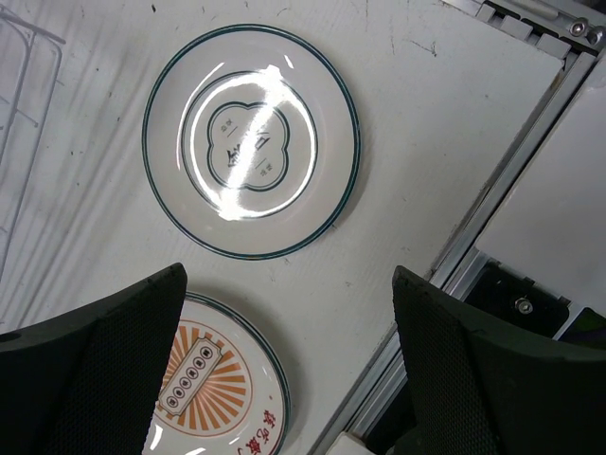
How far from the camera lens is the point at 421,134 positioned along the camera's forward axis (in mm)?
278

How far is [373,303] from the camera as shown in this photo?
12.31 inches

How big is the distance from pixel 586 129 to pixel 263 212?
24.2 centimetres

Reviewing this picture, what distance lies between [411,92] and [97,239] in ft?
1.024

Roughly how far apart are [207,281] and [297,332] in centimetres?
9.4

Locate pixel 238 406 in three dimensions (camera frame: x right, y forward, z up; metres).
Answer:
(-0.062, 0.351, -0.164)

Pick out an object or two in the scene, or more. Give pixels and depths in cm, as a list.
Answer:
- white plate [251, 142]: 30.6 cm
- orange plate [213, 380]: 35.0 cm

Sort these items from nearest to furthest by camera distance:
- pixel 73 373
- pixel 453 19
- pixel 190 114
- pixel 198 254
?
pixel 73 373 < pixel 453 19 < pixel 190 114 < pixel 198 254

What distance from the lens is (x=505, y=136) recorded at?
267 mm

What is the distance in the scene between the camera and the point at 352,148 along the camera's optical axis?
0.290m

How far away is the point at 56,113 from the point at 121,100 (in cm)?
7.1

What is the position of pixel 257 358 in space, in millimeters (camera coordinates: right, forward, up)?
(-41, 328, -111)

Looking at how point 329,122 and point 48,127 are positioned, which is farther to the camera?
point 48,127

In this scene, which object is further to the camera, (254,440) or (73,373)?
(254,440)

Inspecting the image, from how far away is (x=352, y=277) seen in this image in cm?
31.2

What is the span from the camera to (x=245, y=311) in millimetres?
339

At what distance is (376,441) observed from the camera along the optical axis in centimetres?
33.5

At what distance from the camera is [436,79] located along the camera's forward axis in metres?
0.268
